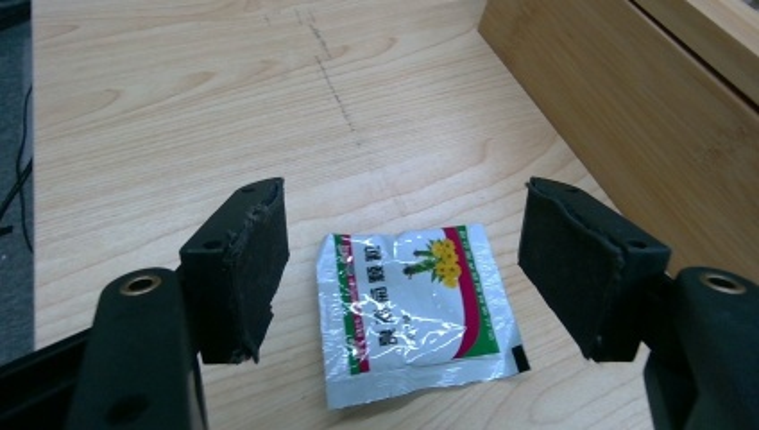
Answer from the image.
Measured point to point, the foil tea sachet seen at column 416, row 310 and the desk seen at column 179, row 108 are 16 cm apart.
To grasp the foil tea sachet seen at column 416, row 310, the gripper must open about 8 cm.
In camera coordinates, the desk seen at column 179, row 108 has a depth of 21 cm.
